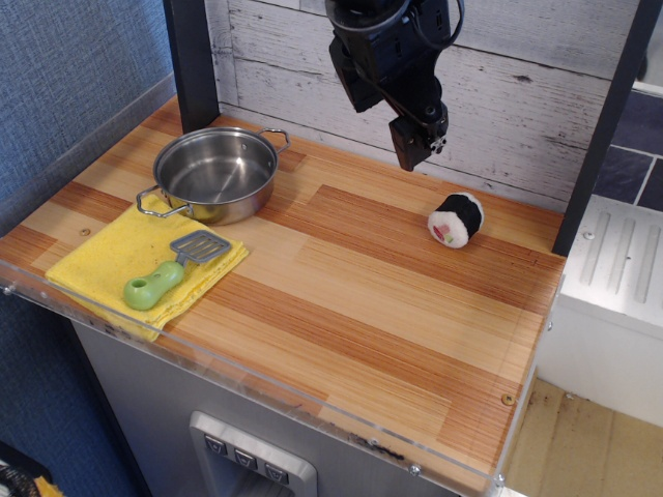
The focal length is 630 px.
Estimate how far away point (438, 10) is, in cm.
30.5
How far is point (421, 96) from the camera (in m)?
0.317
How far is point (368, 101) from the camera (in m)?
0.399
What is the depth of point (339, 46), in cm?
36.1
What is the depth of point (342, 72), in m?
0.366
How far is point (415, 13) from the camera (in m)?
0.298
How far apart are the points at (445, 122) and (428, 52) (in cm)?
3.8
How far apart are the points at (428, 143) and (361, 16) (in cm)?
7.5
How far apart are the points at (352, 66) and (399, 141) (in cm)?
6.0
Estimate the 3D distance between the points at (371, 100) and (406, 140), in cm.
7.9
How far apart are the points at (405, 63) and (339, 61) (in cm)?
5.2
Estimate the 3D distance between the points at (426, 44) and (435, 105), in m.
0.033
